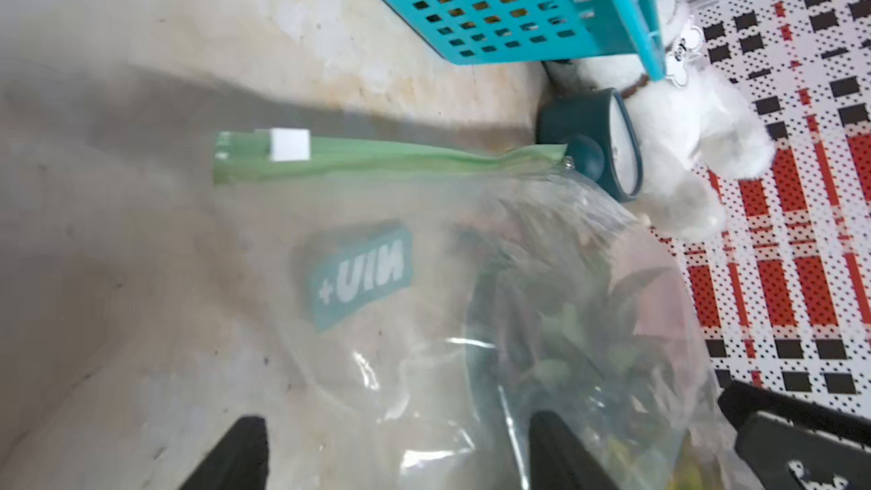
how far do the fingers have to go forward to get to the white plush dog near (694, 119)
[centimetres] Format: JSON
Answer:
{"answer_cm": 31.2}
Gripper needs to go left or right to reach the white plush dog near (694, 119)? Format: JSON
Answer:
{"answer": "right"}
